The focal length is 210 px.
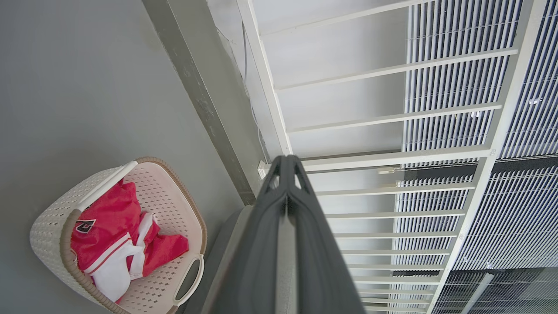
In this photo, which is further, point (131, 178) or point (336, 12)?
point (336, 12)

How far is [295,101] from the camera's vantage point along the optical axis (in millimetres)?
1058

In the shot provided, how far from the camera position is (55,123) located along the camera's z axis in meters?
0.356

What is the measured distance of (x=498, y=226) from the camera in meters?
1.084

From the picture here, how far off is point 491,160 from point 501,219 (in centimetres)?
53.0

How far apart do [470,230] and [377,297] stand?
31.57 inches

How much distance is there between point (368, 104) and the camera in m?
1.009

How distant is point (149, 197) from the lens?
470 mm

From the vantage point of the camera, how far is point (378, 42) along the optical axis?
0.847 metres

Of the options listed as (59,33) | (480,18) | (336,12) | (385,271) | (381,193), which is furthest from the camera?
(385,271)

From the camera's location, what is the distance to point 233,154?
837 millimetres

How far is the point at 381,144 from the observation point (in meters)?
1.073

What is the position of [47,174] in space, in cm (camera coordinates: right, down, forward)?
(-38.5, 4.1, 33.6)

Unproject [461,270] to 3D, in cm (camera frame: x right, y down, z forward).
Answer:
(120.9, 79.2, 133.2)

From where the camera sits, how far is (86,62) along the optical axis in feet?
1.358

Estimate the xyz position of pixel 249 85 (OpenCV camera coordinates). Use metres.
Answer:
(-0.136, -0.307, 1.009)

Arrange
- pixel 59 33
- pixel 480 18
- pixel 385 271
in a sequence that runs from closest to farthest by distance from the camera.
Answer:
pixel 59 33 < pixel 480 18 < pixel 385 271

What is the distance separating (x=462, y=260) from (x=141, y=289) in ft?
5.646

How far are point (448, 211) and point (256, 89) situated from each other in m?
1.125

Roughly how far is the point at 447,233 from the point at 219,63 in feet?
4.556

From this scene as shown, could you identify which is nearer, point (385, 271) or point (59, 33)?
point (59, 33)

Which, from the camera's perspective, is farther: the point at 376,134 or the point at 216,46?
the point at 376,134

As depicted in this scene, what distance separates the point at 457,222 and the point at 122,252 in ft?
4.523
